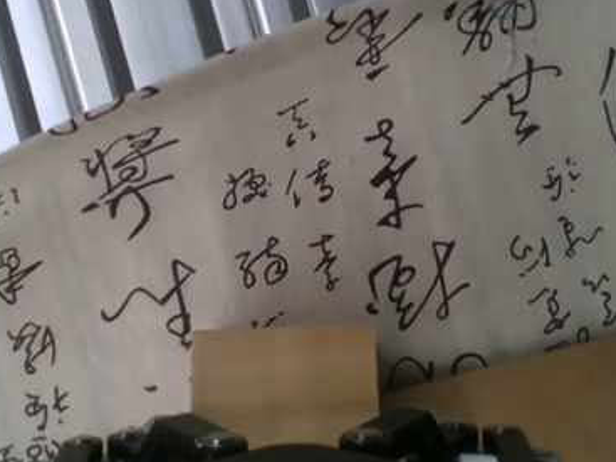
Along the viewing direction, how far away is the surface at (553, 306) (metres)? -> 0.314 metres
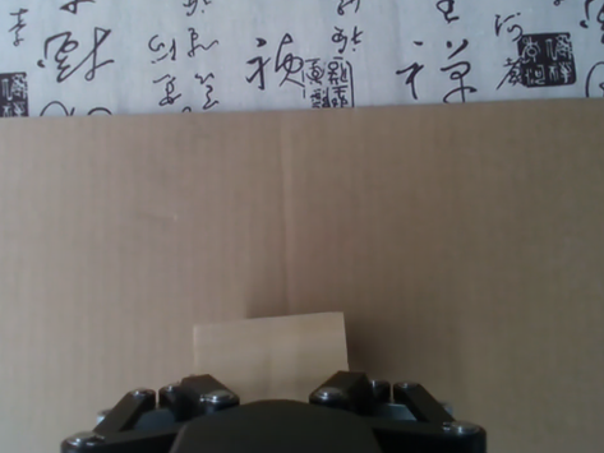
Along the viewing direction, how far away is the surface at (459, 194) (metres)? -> 0.313 metres
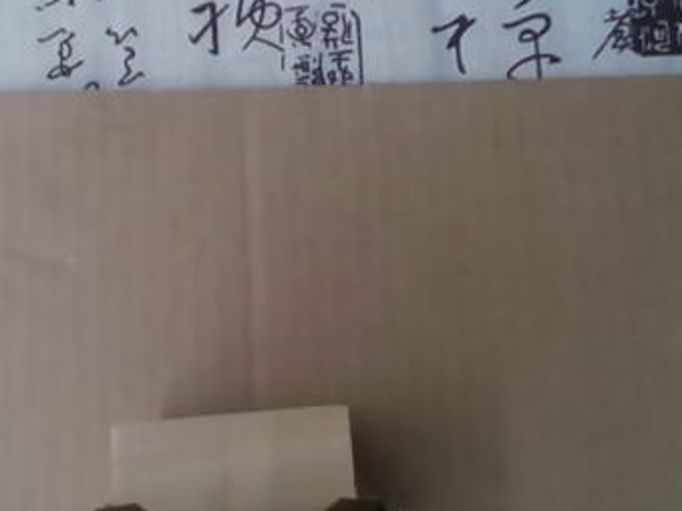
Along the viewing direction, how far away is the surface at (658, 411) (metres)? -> 0.304 metres
